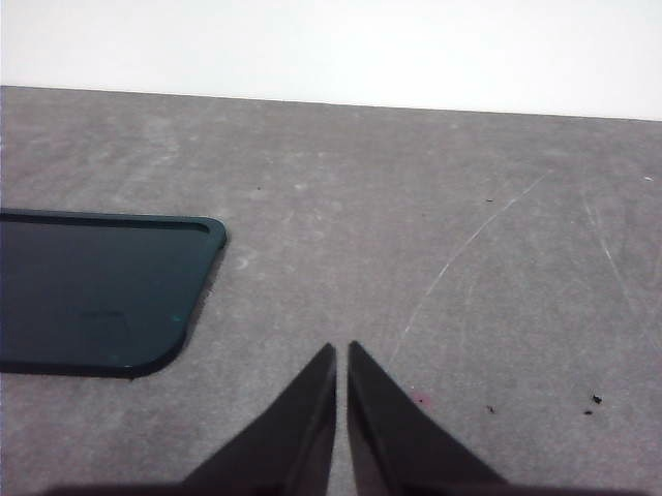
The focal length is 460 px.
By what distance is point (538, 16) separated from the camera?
0.622 m

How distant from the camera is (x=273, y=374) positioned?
0.866 ft

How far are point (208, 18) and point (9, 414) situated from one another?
566mm

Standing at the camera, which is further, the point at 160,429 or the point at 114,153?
the point at 114,153

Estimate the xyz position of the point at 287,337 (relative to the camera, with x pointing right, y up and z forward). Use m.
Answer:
(-0.032, -0.056, 0.289)

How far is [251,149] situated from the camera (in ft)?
1.749

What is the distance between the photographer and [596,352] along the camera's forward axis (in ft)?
0.956

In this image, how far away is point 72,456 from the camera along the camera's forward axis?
0.715 feet

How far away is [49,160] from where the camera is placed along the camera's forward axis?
48.1 cm

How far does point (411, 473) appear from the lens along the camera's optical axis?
68 millimetres

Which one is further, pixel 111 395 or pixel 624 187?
pixel 624 187

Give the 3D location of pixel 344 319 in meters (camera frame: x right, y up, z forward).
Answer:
(0.004, -0.048, 0.305)

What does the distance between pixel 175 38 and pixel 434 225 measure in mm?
479

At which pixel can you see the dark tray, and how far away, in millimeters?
(93, 295), 308 millimeters

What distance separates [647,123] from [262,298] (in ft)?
2.203

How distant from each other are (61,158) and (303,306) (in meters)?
0.341

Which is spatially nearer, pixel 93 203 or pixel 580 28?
pixel 93 203

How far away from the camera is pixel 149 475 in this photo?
8.36 inches
